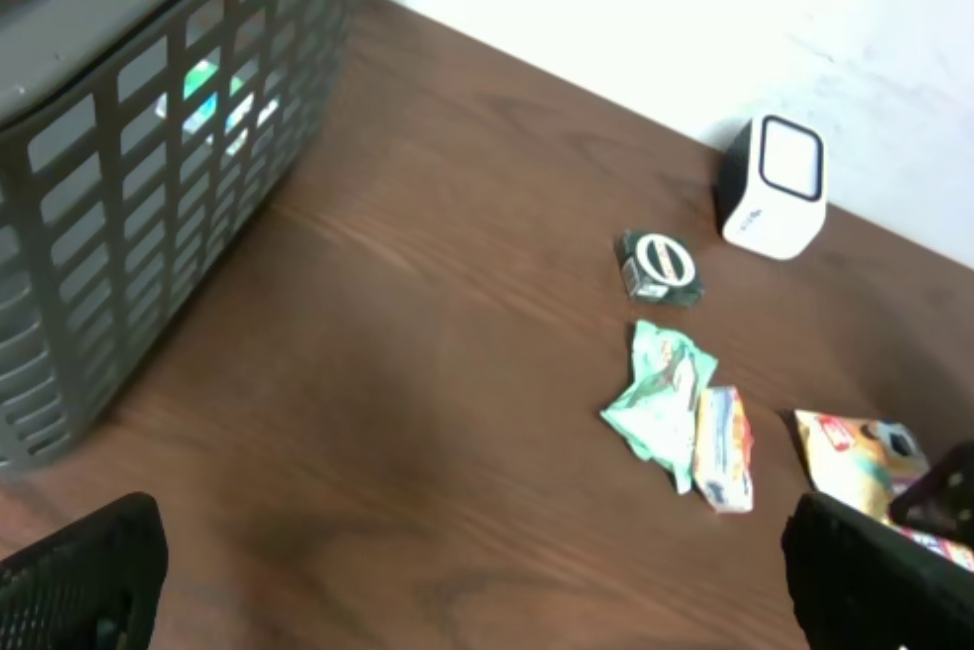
To face the grey basket @ column 62, row 157 head-on, the hand should translate 11 cm to the left and 3 cm up.
Along the tool axis, the grey basket @ column 62, row 157 sits beyond the tool tip by 11 cm.
The approach depth from the fingertips to the snack bag @ column 723, row 442 is about 29 cm.
Measured against the claw, the snack bag @ column 723, row 442 lies right.
